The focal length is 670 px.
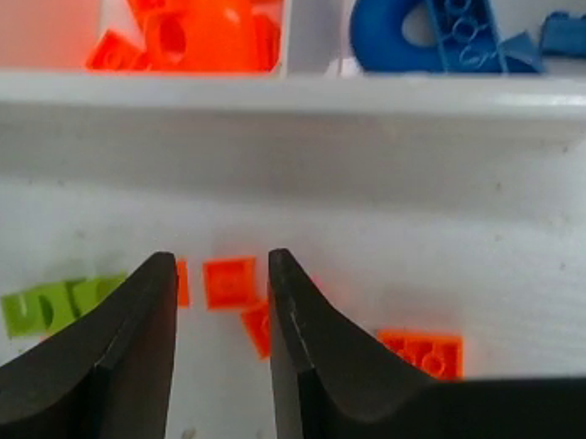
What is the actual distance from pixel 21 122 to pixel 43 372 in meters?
0.184

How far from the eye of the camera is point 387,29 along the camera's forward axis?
7.63 inches

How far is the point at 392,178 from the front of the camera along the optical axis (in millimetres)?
208

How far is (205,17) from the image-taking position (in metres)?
0.192

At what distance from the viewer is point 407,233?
0.679 ft

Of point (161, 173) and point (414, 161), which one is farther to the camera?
point (161, 173)

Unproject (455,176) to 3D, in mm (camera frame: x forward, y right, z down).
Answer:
(204, 48, -13)

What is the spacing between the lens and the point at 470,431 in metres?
0.033

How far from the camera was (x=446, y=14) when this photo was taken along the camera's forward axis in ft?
0.614

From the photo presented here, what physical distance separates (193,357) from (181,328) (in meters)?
0.010

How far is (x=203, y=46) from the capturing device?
193 mm

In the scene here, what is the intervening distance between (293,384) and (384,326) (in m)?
0.130

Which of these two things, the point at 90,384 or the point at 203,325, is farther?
the point at 203,325

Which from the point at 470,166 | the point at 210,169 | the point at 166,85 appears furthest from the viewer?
the point at 210,169

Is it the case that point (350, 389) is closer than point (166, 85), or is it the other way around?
point (350, 389)

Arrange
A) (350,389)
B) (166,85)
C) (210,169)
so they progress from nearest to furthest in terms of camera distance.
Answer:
(350,389), (166,85), (210,169)

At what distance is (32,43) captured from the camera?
0.621ft

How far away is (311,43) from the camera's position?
16.7cm

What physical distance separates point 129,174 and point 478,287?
0.396 ft

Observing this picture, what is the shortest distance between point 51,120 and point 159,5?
70mm

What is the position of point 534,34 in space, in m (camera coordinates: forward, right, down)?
(0.194, 0.069, -0.053)

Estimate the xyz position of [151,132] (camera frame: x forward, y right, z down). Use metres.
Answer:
(0.229, -0.050, -0.030)
